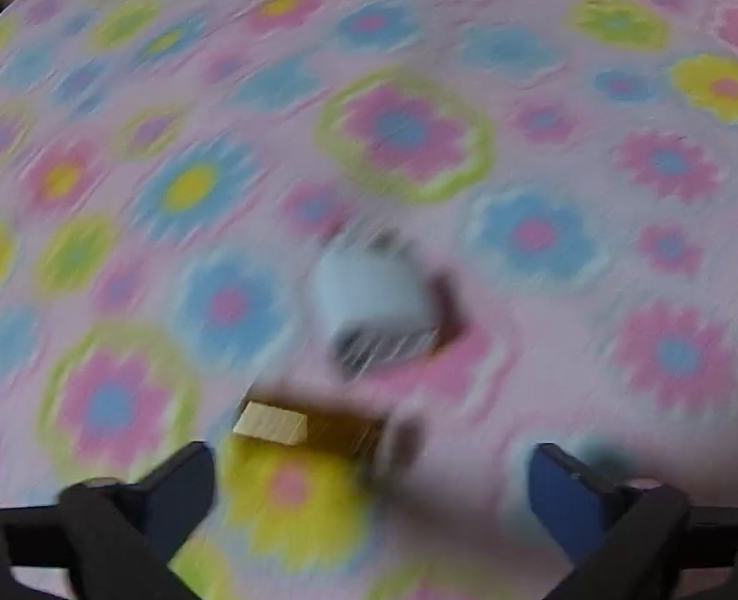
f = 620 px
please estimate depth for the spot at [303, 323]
0.223 m

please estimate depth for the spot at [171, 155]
0.291 m

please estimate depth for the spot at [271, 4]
0.345 m

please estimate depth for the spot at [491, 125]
0.256 m

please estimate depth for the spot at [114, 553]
0.069 m

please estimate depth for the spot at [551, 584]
0.163 m

